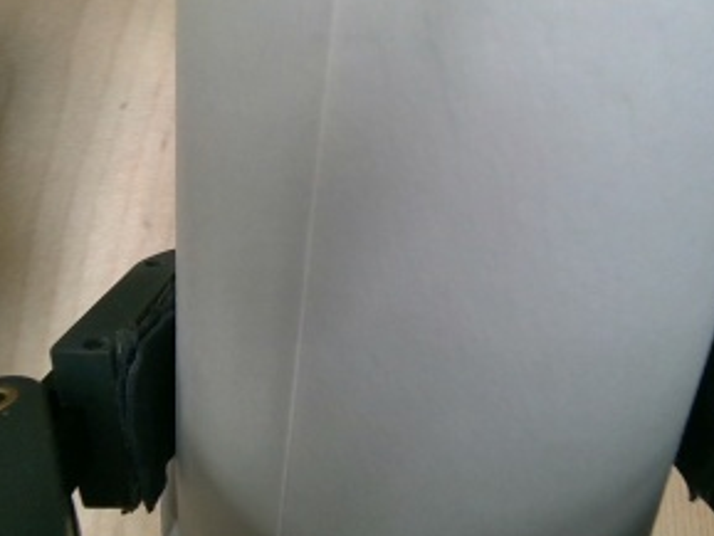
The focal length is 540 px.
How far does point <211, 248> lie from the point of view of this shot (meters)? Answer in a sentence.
The z-distance from the camera to point <211, 248> is 0.058m.

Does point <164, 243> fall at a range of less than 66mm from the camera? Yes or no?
No.

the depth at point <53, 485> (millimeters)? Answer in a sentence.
Along the camera's viewing axis, point <53, 485> is 51mm out.

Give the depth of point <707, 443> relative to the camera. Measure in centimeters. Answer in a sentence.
Measured from the camera, point <707, 443> is 6.8cm away.

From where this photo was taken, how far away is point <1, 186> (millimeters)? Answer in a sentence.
Point <1, 186> is at a depth of 149mm.

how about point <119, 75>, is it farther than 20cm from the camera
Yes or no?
No.

